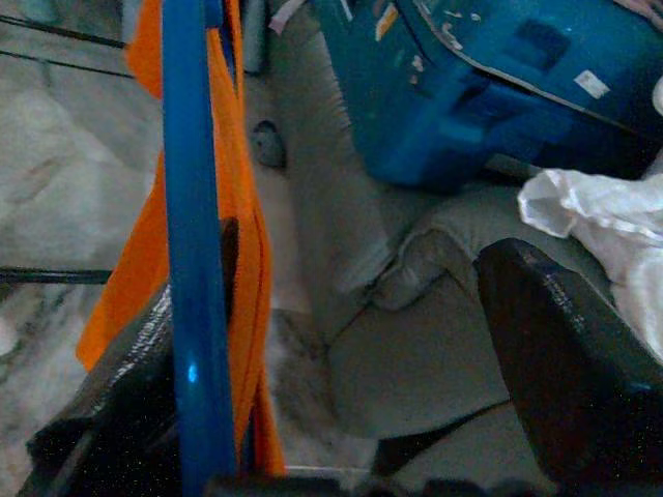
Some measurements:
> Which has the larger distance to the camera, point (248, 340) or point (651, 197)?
Point (651, 197)
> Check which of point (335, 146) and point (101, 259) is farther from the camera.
Point (101, 259)
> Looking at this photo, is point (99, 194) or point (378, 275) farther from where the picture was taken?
Point (99, 194)
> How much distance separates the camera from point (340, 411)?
737 millimetres
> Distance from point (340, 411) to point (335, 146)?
457 millimetres
